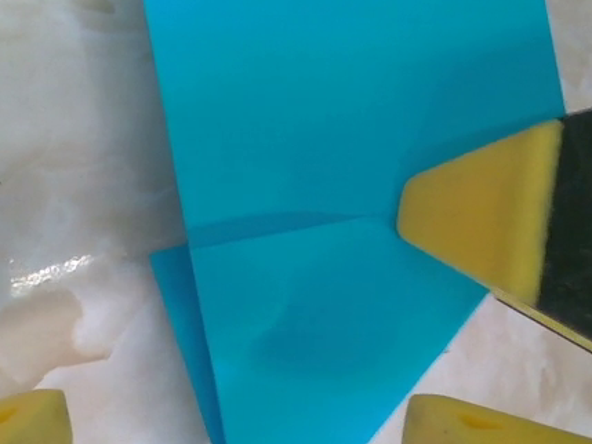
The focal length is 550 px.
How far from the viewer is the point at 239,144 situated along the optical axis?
0.13 meters

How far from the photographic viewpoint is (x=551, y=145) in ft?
0.32

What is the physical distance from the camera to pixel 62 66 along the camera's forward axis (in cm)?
16.1

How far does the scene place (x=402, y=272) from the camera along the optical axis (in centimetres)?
13.2

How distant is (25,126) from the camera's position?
15.4cm

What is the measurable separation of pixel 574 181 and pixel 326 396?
7.1 cm

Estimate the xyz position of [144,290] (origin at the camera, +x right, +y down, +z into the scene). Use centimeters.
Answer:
(-4.9, 2.2, 17.0)

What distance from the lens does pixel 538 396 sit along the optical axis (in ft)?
0.89

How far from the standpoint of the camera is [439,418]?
8.2 cm

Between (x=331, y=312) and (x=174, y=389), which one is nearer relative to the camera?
(x=331, y=312)

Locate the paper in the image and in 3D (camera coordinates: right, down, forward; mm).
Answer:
(353,79), at (14, -34, 133)

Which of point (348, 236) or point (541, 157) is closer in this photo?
point (541, 157)

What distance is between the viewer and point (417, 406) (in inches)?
3.57

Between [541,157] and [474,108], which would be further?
[474,108]

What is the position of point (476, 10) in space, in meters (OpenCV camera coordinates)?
(0.044, -0.052, 0.137)

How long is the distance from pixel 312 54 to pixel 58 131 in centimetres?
8.2

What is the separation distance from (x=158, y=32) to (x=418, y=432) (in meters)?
0.10
